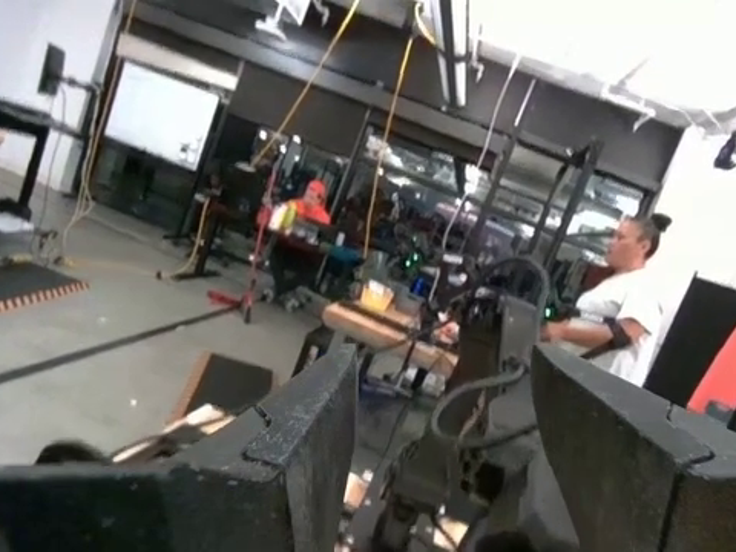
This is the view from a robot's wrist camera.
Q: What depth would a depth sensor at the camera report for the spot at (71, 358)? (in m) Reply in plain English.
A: It's roughly 2.59 m from the lens.
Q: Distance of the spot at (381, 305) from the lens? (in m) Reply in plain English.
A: Its depth is about 2.58 m.
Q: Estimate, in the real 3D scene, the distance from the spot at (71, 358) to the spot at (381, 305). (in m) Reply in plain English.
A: It's about 1.59 m.
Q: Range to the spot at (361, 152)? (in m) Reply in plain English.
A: Depth: 5.06 m.
